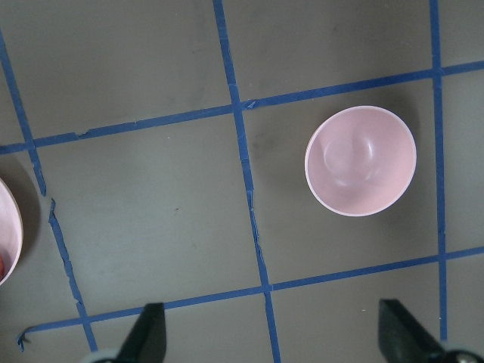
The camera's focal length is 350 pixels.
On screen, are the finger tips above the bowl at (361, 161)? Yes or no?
No.

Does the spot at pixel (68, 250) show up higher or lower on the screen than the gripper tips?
Higher.

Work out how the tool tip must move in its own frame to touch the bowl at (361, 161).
Right 12.6 centimeters / up 5.6 centimeters / forward 26.8 centimeters.

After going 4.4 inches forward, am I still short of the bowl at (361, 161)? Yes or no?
Yes.

